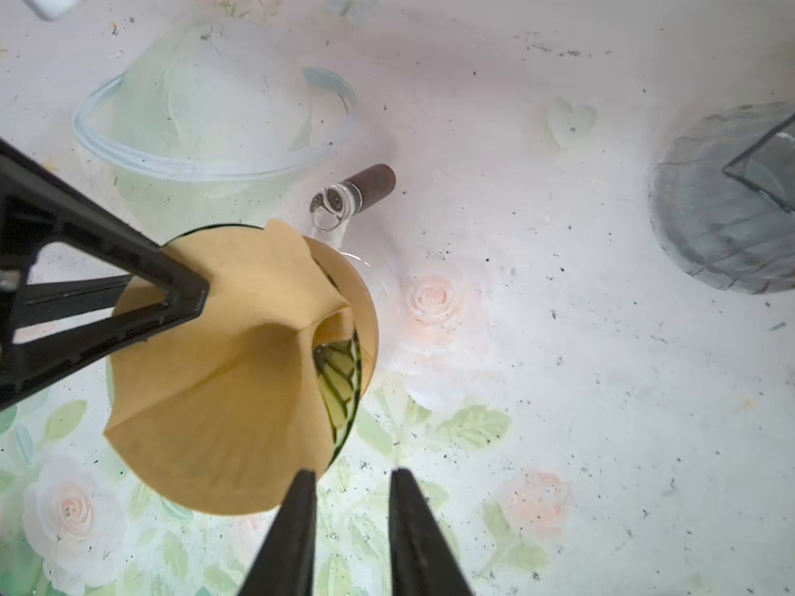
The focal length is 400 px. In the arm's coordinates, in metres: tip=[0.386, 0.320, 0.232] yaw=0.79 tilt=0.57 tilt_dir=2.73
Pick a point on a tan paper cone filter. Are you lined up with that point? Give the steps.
Tan paper cone filter: pixel (178, 417)
Where the gripper would land: (412, 352)
Error right in the image ~ -0.077 m
Error up in the image ~ 0.000 m
Image right, in the arm's axes = (cos(yaw), sin(yaw)) = (cos(0.79), sin(0.79)) = (0.704, 0.710)
Image up, in the arm's axes = (-sin(yaw), cos(yaw)) = (-0.710, 0.704)
Move = error right * image right + error up * image up = -0.077 * (0.704, 0.710) + 0.000 * (-0.710, 0.704) = (-0.054, -0.055) m
Goal = tip + move = (0.386, 0.320) + (-0.054, -0.055) = (0.332, 0.265) m
Distance to move = sqrt((-0.054)**2 + (-0.055)**2) = 0.077 m
Lined up (within 0.02 m)? 0.077 >= 0.02, so no
